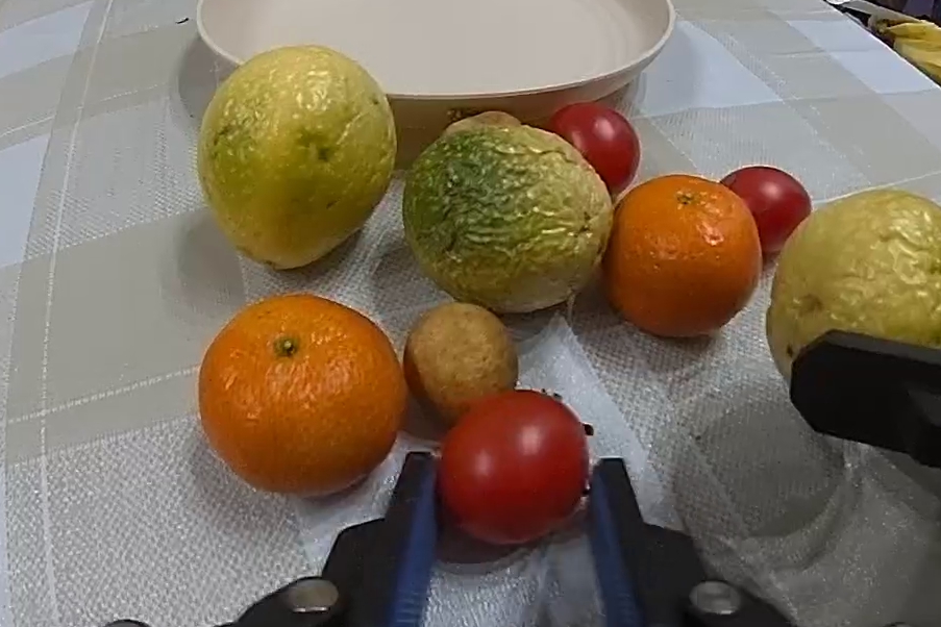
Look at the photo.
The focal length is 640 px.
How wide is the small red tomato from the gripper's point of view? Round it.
1in

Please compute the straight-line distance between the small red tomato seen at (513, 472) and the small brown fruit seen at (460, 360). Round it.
1in

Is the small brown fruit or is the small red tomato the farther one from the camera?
The small brown fruit

